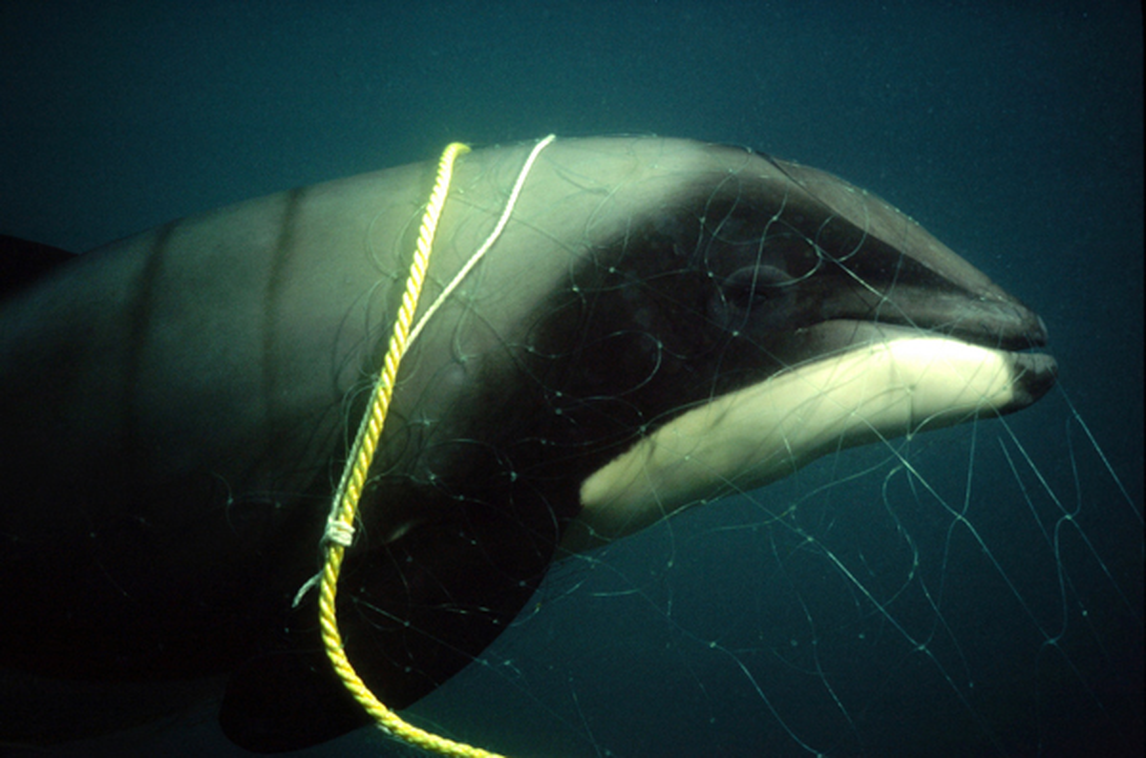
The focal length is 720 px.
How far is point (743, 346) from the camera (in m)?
0.52
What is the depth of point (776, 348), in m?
0.53
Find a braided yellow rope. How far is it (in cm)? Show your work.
Location: (360, 476)
Edges: (382, 728), (445, 149)
Size in the image = sqrt((445 - 382)**2 + (728 - 149)**2) = 582 px
Physical size ~ 36.0 cm
Distance = focal length * physical size / size in the image = 720 * 36.0 / 582 = 44.5 cm
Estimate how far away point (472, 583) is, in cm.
51.6
